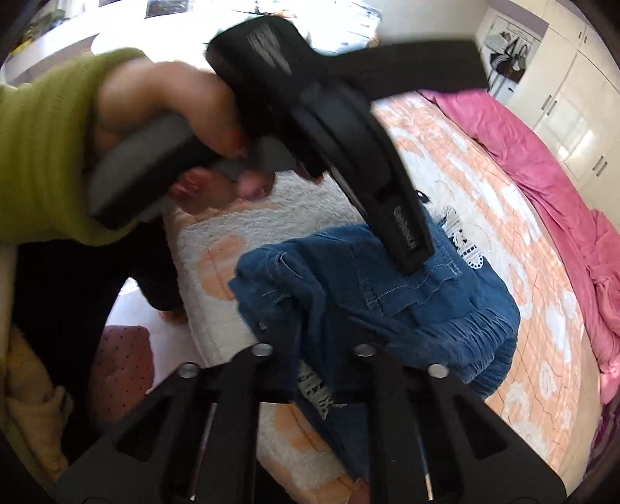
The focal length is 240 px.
Question: Can you tell how far the point at [343, 250] is from the camera? Tell me briefly.
Answer: Roughly 14.2 cm from the viewpoint.

Question: The point at [304, 385]: less than 5.8 cm from camera?
Answer: no

Question: Is the gap between the camera and the point at [273, 418] smaller than 20 cm?
Answer: yes

Question: what's the real distance the point at [273, 418] to the point at [319, 445]
Tell me briefly.
Answer: Close to 3.6 cm.

Question: In this photo, does the point at [319, 445] lie less than 30 cm from the point the shot was taken from?
Answer: yes

